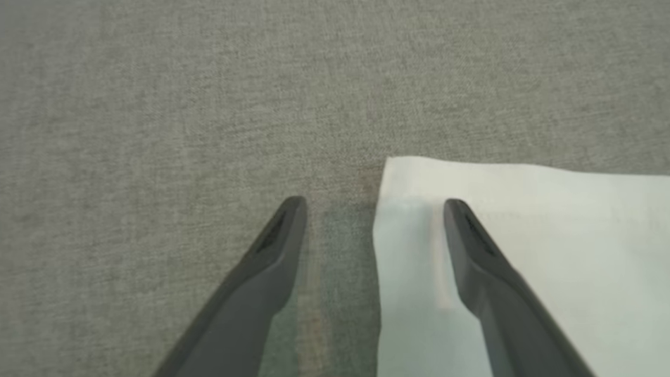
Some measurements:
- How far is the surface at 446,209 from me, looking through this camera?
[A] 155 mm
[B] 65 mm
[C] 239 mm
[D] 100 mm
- [D] 100 mm
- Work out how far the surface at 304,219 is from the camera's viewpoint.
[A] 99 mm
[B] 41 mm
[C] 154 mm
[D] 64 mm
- [A] 99 mm
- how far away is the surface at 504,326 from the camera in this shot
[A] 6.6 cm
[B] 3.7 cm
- [A] 6.6 cm
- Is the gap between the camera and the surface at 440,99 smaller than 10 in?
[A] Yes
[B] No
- [A] Yes
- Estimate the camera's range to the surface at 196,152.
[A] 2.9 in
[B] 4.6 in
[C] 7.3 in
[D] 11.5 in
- [B] 4.6 in
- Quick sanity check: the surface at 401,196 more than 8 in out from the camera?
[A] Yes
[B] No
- [B] No
